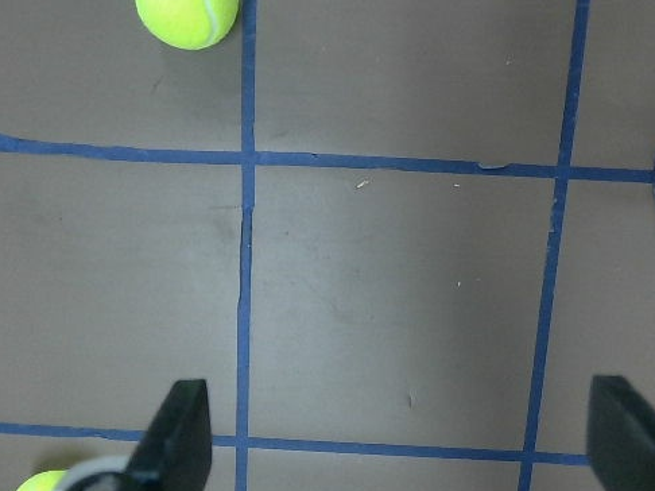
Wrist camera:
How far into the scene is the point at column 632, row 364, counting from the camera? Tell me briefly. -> 50.0 cm or so.
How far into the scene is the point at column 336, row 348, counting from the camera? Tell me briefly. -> 50.9 cm or so.
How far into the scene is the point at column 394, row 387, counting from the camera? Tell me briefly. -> 51.4 cm or so.
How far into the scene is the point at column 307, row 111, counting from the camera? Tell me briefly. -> 46.9 cm or so.
